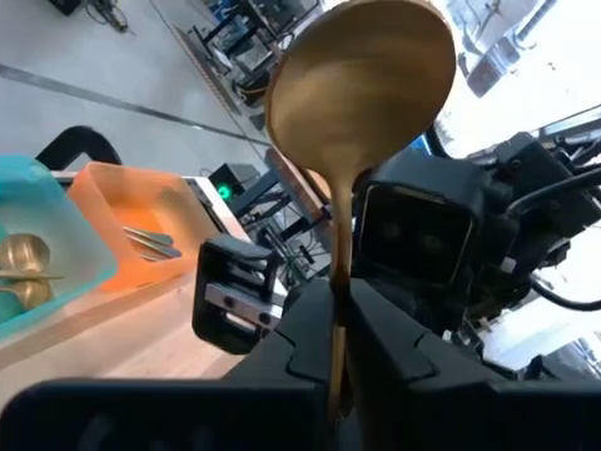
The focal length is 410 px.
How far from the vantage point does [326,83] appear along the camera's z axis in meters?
0.096

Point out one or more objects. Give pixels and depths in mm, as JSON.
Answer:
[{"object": "gold spoon", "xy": [361, 87], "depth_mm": 98}]

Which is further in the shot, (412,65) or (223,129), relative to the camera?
(223,129)

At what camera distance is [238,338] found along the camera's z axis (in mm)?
214

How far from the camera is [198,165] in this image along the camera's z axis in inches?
129.53

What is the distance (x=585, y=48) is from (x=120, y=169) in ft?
13.183

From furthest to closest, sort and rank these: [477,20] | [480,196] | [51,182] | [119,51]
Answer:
1. [477,20]
2. [119,51]
3. [51,182]
4. [480,196]

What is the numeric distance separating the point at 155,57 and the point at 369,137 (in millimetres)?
4493

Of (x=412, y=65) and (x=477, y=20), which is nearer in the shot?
(x=412, y=65)

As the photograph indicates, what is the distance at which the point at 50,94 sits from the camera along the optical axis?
2.211 metres

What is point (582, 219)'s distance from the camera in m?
0.202

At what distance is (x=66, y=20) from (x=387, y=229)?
11.697 ft

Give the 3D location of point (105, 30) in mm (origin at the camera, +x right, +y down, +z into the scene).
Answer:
(-1638, -1640, 3420)

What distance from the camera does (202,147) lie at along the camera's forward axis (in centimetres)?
363.0

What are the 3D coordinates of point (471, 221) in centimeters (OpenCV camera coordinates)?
(7.0, -0.2, 16.5)

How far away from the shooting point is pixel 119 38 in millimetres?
3592

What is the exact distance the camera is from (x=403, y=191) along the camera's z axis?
6.72 inches

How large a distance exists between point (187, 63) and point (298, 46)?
513.9 cm
